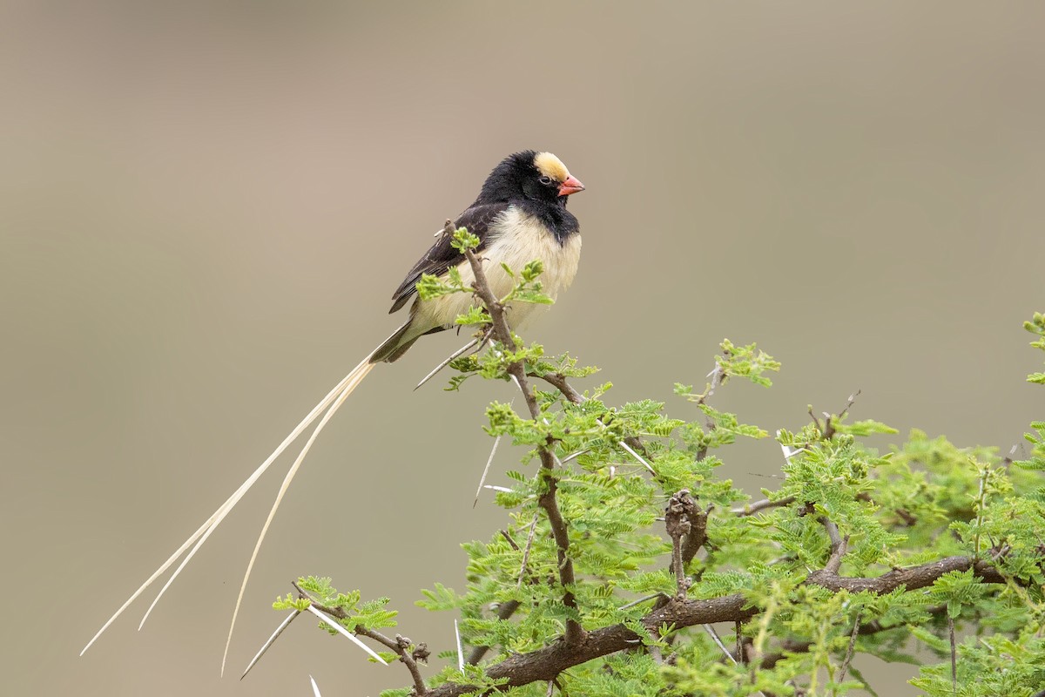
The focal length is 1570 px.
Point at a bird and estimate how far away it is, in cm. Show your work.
Location: (502, 242)
Opposite edges: (84, 653), (569, 176)
Apparent size = √((569 - 84)² + (653 - 176)²) = 680 px
Actual size ≈ 31.0 cm
Depth = focal length × actual size / apparent size = 1570 × 31.0 / 680 = 71.6 cm
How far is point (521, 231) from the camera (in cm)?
70.4
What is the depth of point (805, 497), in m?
0.506
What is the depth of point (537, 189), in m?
0.743
